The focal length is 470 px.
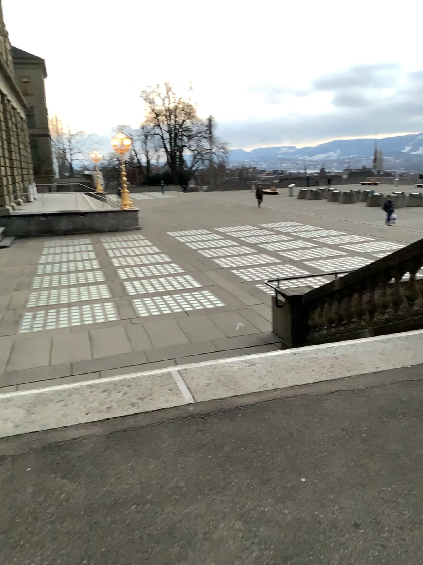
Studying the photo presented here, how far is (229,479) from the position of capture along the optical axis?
2344 millimetres

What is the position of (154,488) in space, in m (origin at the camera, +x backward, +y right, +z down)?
(-2.30, -0.28, 1.04)

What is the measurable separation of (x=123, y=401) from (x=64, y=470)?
2.46 ft

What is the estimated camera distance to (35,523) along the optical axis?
6.84ft

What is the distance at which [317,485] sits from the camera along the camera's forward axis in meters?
2.29

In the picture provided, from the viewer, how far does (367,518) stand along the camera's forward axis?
2.06 m

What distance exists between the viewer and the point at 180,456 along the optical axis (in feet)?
8.33

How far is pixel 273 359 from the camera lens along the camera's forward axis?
3779 mm

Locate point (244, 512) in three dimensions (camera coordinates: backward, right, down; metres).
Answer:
(-2.12, 0.15, 1.07)

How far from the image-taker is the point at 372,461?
2.45 metres

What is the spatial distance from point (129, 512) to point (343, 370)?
199cm

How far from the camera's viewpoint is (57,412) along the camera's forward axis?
9.98ft

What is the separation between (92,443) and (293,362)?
1.71 metres

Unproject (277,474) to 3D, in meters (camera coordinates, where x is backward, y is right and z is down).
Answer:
(-2.37, 0.34, 1.00)

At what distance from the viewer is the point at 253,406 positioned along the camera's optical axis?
3045 mm

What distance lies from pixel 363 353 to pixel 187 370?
4.77 ft
